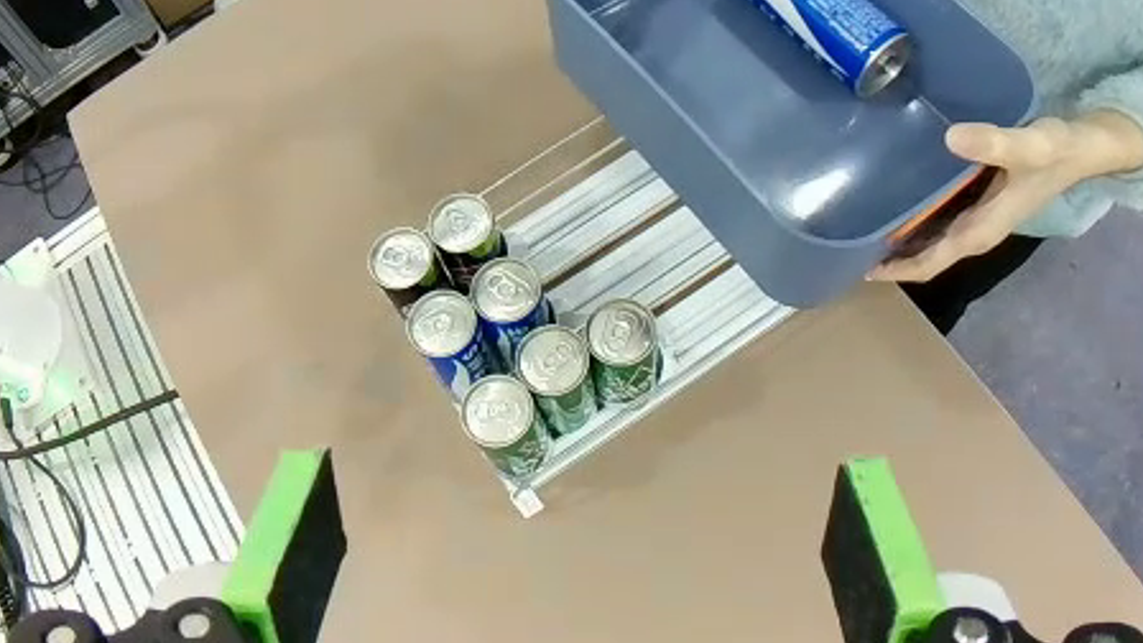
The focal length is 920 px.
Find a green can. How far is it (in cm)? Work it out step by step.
Location: (503, 427)
Opposite edges: (480, 449), (532, 403)
Size in pixels = √((532 − 480)² + (449 − 403)²) = 69 px
Real size ≈ 4.8 cm
Depth = focal length × real size / size in pixels = 920 × 4.8 / 69 = 64.0 cm
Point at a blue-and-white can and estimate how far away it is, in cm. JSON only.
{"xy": [820, 8], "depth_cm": 56.6}
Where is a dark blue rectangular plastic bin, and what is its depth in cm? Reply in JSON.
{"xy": [804, 174], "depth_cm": 57.7}
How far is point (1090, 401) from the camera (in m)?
1.572
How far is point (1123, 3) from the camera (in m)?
0.526
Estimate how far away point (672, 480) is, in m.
0.730
